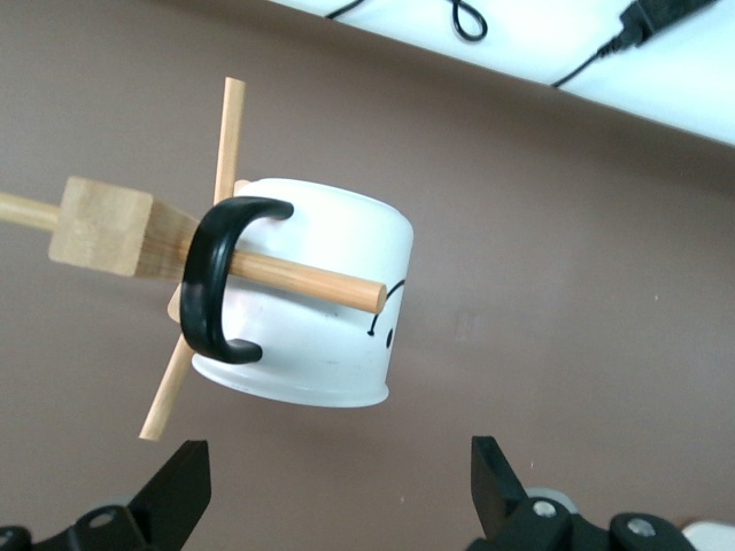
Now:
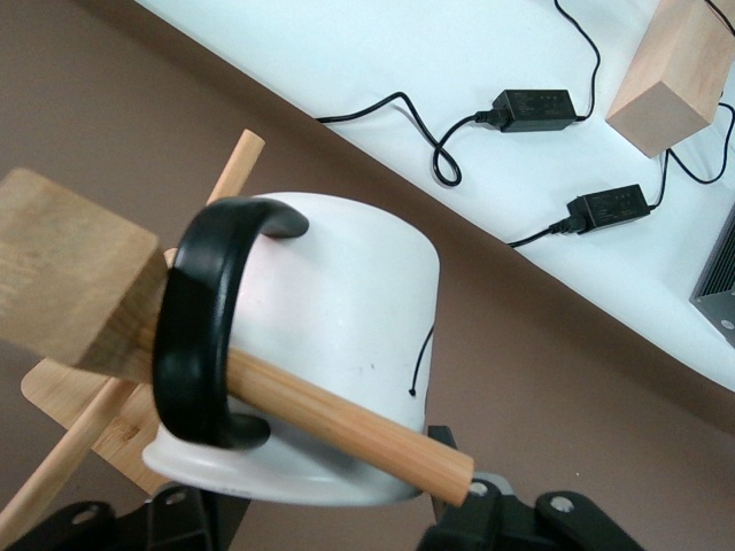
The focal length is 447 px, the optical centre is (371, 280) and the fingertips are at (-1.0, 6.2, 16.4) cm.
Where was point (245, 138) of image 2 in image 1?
[228, 86]
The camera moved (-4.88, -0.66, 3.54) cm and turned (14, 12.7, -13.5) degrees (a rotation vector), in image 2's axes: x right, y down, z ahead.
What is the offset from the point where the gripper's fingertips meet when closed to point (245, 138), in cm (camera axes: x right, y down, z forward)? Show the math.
In image 1: (228, 86)
Lens distortion: small
Without the rotation = (228, 86) rotated by (-14, -12.7, 13.5) degrees = (166, 155)
Parallax in x = 166 − 245 = -79 px
Pixels from centre = 166 − 371 = -205 px
Depth = (focal length × move right − pixels from centre × move ahead) ÷ parallax = (447 × (-4.88) − (-205) × 3.54) ÷ (-79) = (-2181.36 − (-725.7)) ÷ (-79) = -1455.66 ÷ (-79) = 18.4 cm
Right of the camera = (x − centre x) × depth ÷ focal length = (245 − 371) × 18.4 ÷ 447 = -5.2 cm
Down from the camera = (y − centre y) × depth ÷ focal length = (138 − 280) × 18.4 ÷ 447 = -5.8 cm
Offset = (right, down, depth) − fingertips = (-5.2, -5.8, 18.4) − (-1.0, 6.2, 16.4) = (-4.2, -12.0, 2.0) cm
Between the fingers? no
